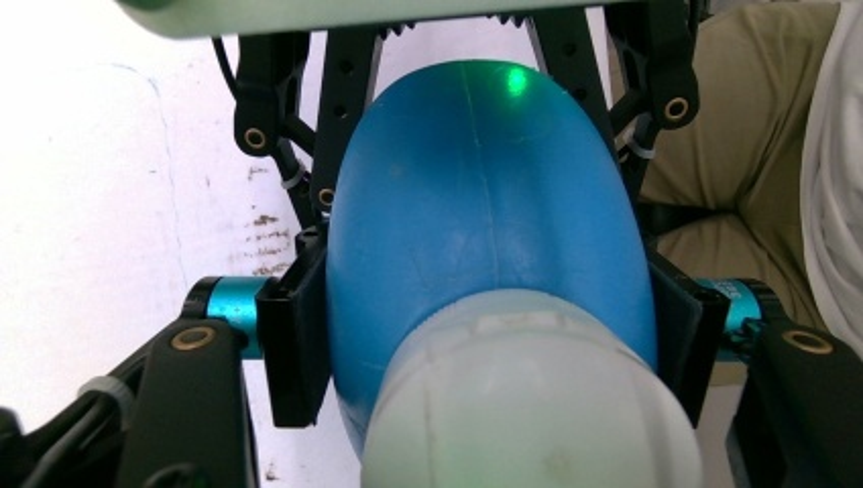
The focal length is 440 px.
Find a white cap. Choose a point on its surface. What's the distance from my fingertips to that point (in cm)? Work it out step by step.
Where the fingertips would meet: pixel (469, 273), depth ≈ 11.4 cm
White cap: pixel (530, 405), depth ≈ 5.4 cm
Ahead = object depth - fingertip depth = 5.4 - 11.4 = -6.0 cm
Right of the fingertips ≈ 0.2 cm
Down from the fingertips ≈ 1.2 cm
Straight-line distance = √(ahead² + right² + down²) = √((-6.0)² + 0.2² + 1.2²) = 6.1 cm
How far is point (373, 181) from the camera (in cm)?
8.8
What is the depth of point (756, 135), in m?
0.400
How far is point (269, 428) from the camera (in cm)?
30.7
